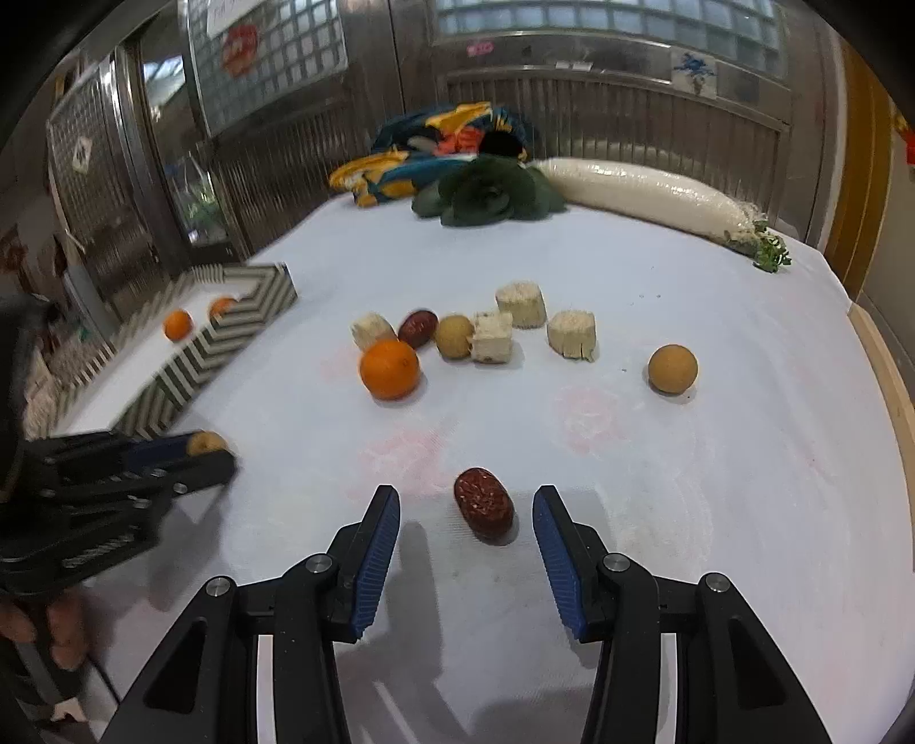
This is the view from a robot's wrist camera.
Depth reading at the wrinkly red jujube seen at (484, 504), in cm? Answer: 12.7
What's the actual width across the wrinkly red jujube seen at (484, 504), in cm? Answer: 1.9
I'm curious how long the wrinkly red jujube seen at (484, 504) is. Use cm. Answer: 2.8
